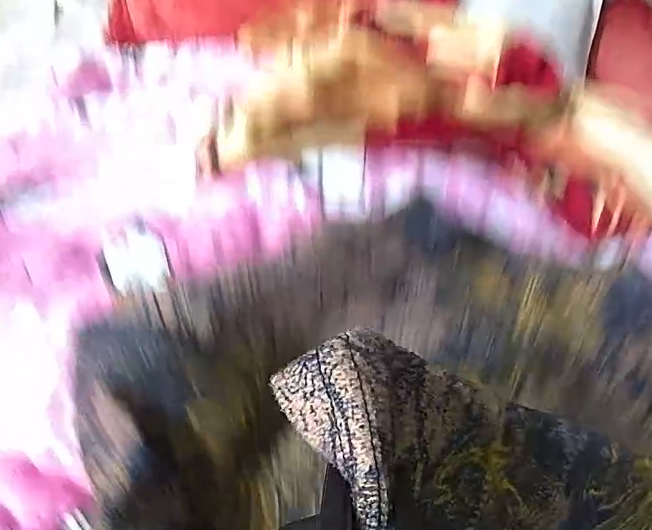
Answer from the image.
**Question:** Point <100, 104> or point <444, 327>: which one is farther away from the camera? Format: JSON
**Answer:** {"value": "point <100, 104>"}

**Question:** Point <602, 257> or point <294, 498>: which one is farther away from the camera? Format: JSON
**Answer:** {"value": "point <602, 257>"}

**Question:** Does point <492, 30> lie beyond 700 millimetres of the camera? Format: JSON
**Answer:** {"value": false}

**Question:** If I'm looking through this camera, how far away is point <481, 191>, in mm? Format: JSON
**Answer:** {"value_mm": 300}

**Question:** Camera-to-point <452, 201> range, in mm? Format: JSON
**Answer:** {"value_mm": 285}

